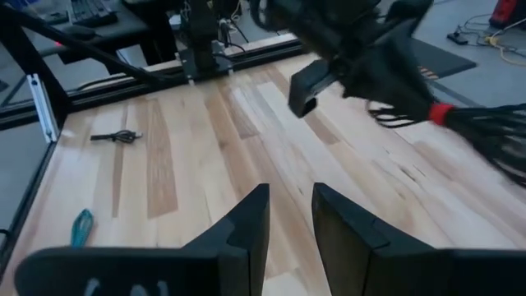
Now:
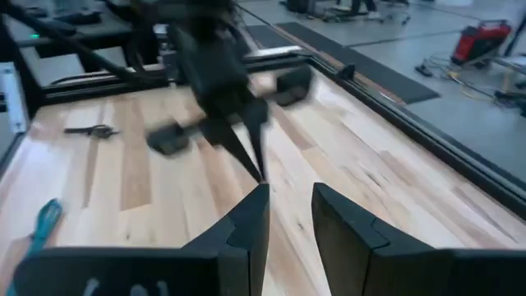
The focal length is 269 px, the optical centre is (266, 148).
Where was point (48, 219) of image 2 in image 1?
[81, 230]
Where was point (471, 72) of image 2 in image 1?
[514, 35]
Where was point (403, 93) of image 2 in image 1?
[434, 66]
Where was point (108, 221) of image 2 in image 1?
[136, 230]
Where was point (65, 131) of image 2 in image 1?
[92, 139]
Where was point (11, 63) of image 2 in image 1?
[36, 75]
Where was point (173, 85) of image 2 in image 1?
[191, 82]
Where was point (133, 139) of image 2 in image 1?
[156, 142]
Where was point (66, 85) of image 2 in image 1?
[90, 90]
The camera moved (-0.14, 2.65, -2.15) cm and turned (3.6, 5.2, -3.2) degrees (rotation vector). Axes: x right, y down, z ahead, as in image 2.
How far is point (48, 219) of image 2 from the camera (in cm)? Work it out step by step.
Same point in image 1: (81, 230)
Lens distortion: small
Corrected for the turn = (81, 230) rotated by (-3.6, -5.2, 3.2) degrees = (33, 243)
Disparity in y = 243 - 219 = 24 px
Pixels from centre = 243 - 148 = 95 px
Depth = (focal length × move down - pixels from centre × move ahead) / disparity = (269 × 2.65 - 95 × (-2.15)) / 24 = (712.85 - (-204.25)) / 24 = 917.1 / 24 = 38.2 cm
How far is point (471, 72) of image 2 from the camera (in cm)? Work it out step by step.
Same point in image 1: (514, 35)
Lens distortion: small
Corrected for the turn = (514, 35) rotated by (-3.6, -5.2, 3.2) degrees = (472, 74)
Disparity in y = 74 - 72 = 2 px, too small to triangulate
Depth by eye ≈ 303.3 cm
